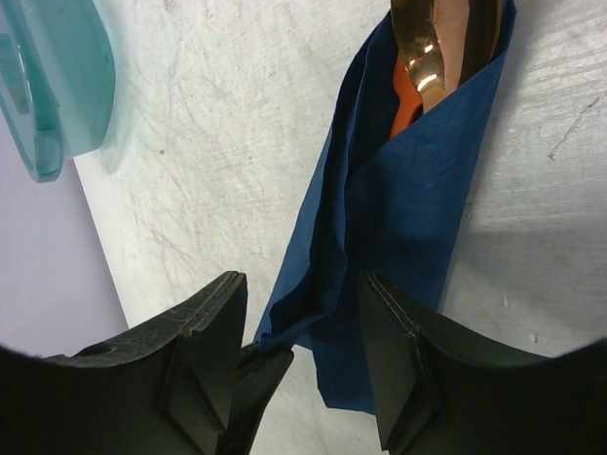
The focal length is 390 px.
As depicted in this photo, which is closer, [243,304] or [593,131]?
[593,131]

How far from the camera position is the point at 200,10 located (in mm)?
248

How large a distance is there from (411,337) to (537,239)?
3.18 inches

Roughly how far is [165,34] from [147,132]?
10.9cm

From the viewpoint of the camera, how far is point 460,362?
0.06 meters

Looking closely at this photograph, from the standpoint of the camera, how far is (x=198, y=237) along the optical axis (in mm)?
353

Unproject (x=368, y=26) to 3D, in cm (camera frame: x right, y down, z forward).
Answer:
(2.8, -8.5, 16.0)

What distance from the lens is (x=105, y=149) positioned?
1.630 ft

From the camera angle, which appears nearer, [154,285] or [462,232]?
[462,232]

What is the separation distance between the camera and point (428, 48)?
0.13 meters

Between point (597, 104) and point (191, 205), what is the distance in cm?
29.9

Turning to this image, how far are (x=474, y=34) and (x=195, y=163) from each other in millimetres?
243

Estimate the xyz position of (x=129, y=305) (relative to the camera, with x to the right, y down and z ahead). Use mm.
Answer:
(-298, 133, 652)

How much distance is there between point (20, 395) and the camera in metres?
0.04

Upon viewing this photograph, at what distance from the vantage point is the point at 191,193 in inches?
13.27

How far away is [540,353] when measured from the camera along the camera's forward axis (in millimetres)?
145

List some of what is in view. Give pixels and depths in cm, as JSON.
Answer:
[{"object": "paper napkin", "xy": [407, 218], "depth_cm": 15.6}, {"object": "utensils", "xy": [427, 72], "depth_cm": 13.5}, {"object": "shiny copper spoon", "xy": [446, 33], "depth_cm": 12.3}]

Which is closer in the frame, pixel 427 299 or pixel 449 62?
pixel 449 62
